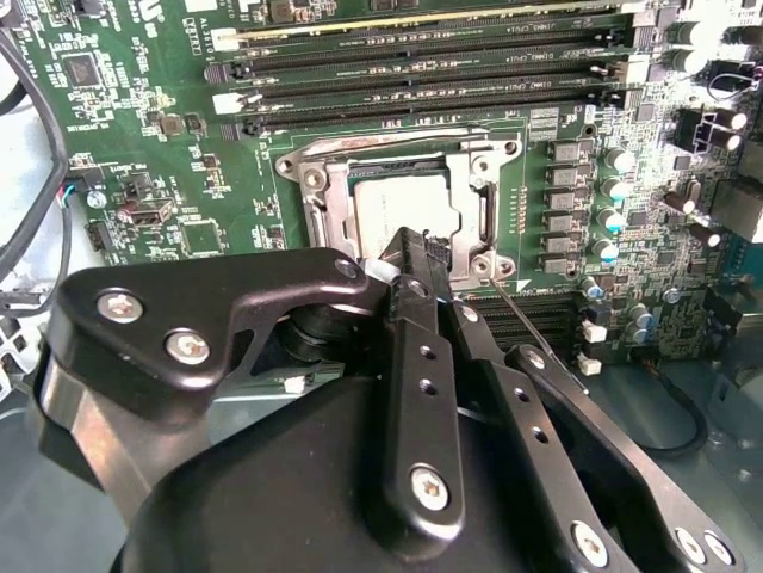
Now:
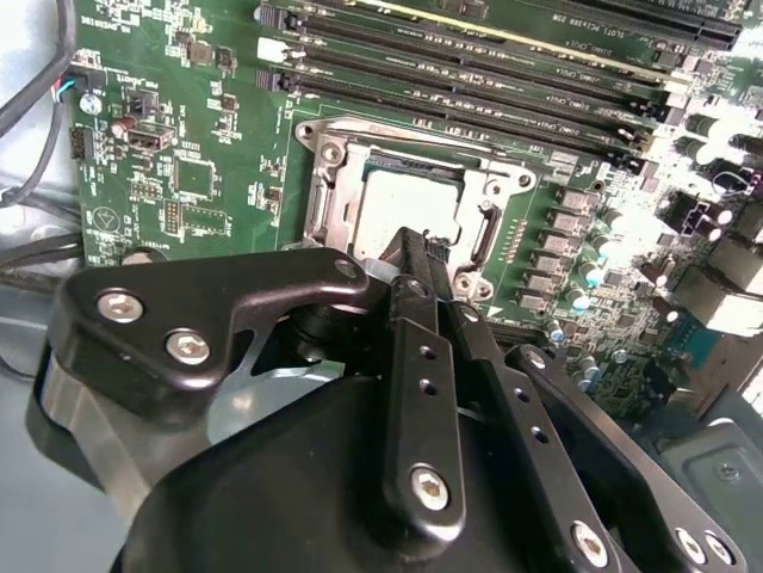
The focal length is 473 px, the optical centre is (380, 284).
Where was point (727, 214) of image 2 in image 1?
[741, 117]
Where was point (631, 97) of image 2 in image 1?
[593, 31]
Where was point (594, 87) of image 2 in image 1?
[550, 34]
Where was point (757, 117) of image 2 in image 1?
[744, 5]
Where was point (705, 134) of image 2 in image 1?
[687, 42]
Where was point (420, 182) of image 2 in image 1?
[406, 180]
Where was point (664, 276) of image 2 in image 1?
[691, 201]
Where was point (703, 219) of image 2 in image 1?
[717, 129]
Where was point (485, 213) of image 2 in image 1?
[480, 191]
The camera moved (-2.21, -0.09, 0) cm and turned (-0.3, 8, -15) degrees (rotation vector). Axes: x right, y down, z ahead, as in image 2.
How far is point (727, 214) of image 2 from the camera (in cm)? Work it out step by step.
Match in image 1: (741, 117)
Lens distortion: small
With the camera's turn undone = (741, 117) rotated by (0.3, -8, 15) degrees = (674, 212)
Disparity in x = 674 - 727 = -53 px
Pixels from centre = 674 - 380 = 294 px
Depth = (focal length × move right - pixels from centre × move ahead) / disparity = (473 × (-2.21) - 294 × 0) / (-53) = (-1045.33 - 0) / (-53) = -1045.33 / (-53) = 19.7 cm
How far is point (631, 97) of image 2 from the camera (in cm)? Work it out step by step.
Match in image 1: (593, 31)
Lens distortion: small
With the camera's turn undone = (593, 31) rotated by (0.3, -8, 15) degrees = (573, 95)
Disparity in x = 573 - 631 = -58 px
Pixels from centre = 573 - 380 = 193 px
Depth = (focal length × move right - pixels from centre × move ahead) / disparity = (473 × (-2.21) - 193 × 0) / (-58) = (-1045.33 - 0) / (-58) = -1045.33 / (-58) = 18.0 cm
